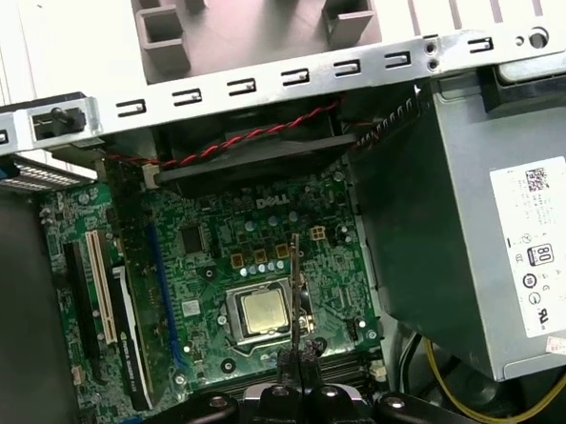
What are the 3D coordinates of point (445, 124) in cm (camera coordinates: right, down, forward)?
(7.4, -4.0, 17.4)

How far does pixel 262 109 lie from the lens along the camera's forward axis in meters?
0.16

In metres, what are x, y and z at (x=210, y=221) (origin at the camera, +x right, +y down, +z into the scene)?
(-0.059, 0.008, 0.303)

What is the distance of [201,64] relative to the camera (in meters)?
0.32

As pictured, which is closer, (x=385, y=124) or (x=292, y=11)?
(x=385, y=124)

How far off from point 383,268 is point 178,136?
19.4 centimetres

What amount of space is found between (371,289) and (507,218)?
6.31 inches

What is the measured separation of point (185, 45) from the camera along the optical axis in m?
0.30

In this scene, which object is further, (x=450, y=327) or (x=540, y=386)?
(x=540, y=386)

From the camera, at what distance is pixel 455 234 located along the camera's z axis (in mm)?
178

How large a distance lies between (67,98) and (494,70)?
17.8cm

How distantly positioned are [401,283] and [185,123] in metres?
0.18

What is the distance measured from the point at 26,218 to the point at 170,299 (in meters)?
0.12

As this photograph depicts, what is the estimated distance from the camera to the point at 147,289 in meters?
0.25

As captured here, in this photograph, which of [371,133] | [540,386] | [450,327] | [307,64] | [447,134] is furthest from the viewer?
[540,386]

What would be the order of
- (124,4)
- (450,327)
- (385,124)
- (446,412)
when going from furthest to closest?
(124,4)
(385,124)
(450,327)
(446,412)

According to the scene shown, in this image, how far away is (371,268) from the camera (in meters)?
0.32

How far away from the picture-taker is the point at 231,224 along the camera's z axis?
304 mm

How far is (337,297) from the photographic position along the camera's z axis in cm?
30.9

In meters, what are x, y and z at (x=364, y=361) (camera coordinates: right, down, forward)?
(0.065, 0.120, 0.302)

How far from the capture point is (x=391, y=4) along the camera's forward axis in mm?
341

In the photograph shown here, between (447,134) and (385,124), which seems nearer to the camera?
(447,134)

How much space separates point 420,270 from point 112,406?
0.25 metres
